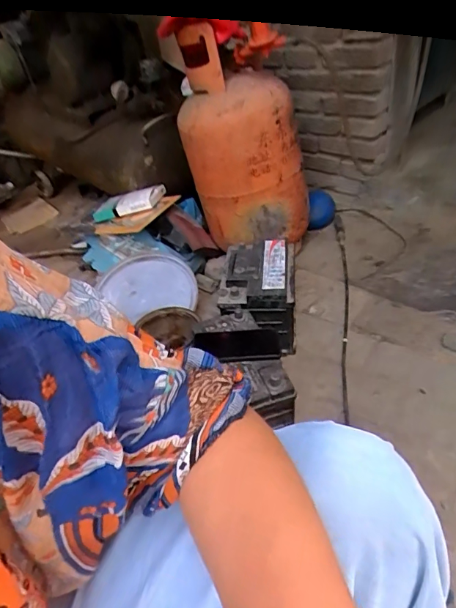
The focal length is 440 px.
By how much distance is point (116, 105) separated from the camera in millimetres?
1443

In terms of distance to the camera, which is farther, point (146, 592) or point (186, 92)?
point (186, 92)

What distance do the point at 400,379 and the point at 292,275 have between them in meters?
0.344

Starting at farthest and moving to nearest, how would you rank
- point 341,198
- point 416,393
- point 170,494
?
point 341,198 > point 416,393 > point 170,494

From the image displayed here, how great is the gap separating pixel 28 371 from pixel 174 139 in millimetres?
1274

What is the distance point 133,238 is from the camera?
1275mm

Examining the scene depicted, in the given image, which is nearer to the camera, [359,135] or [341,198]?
[359,135]

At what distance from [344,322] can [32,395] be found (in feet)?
3.217

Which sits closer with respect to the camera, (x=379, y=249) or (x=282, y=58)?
(x=379, y=249)

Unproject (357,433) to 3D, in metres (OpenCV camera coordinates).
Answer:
(0.097, 0.097, 0.329)

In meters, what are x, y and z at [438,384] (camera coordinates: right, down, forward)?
(0.451, 0.172, 0.940)

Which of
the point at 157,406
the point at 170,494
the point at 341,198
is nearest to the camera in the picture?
the point at 157,406

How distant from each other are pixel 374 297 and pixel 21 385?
1.084 metres

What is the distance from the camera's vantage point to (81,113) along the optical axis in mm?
1516

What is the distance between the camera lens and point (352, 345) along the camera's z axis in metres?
1.065

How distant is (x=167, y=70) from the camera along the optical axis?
4.703ft

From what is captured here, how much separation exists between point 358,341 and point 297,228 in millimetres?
379

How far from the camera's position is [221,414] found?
275 millimetres

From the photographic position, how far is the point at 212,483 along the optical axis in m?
0.256

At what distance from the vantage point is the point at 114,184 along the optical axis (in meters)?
1.469

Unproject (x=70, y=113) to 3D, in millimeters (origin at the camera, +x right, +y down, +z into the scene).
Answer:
(-558, -677, 1555)

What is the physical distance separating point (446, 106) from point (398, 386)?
1089mm

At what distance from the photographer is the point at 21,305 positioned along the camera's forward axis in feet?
0.635
